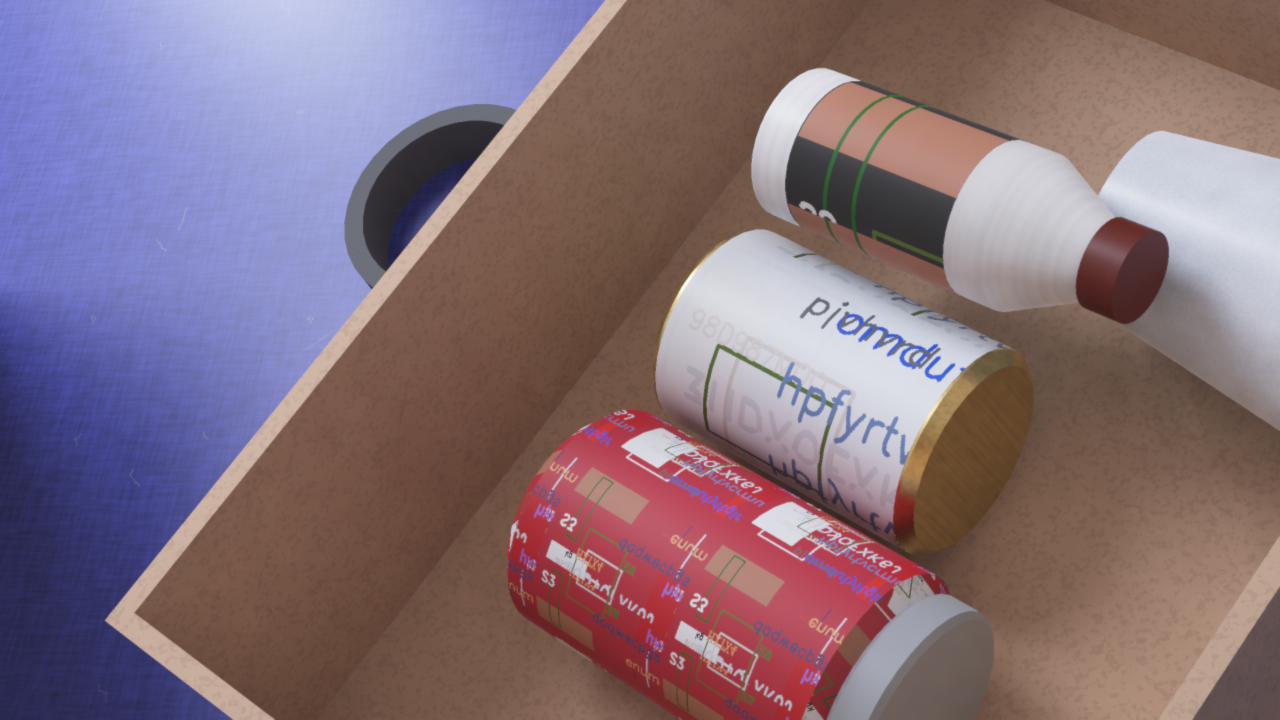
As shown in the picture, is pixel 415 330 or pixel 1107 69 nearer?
pixel 415 330

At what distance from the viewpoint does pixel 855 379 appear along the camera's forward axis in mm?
690

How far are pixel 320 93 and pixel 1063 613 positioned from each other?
406mm

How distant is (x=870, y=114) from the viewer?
2.301 feet

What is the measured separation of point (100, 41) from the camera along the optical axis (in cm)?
99.6

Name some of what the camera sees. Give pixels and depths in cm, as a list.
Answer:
- can [843,389]: 69.1 cm

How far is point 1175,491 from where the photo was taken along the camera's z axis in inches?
28.21

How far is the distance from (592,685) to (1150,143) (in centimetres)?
26.0

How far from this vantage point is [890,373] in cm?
68.6

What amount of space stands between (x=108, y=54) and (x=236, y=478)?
0.362m

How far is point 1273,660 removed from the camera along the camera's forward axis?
593mm

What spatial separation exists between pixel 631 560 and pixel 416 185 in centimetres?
26.4

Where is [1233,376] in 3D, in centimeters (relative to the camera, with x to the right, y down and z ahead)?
(18.3, 0.5, 67.2)

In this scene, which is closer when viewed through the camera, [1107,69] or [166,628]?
[166,628]

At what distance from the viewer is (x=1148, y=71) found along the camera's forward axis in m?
0.801

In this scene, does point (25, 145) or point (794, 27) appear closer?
point (794, 27)

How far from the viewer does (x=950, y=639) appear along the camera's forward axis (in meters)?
0.649

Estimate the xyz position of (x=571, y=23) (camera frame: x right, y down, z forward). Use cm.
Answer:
(-2.8, -14.0, 90.8)
